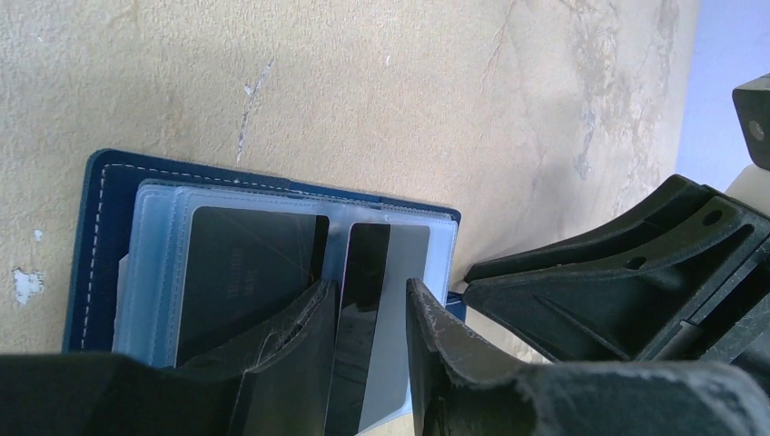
Q: Is the dark card at [246, 272] on the gripper's right or left side?
A: left
Q: Checking: how far is the dark card at [246, 272] from my camera right now? [millimetres]
A: 119
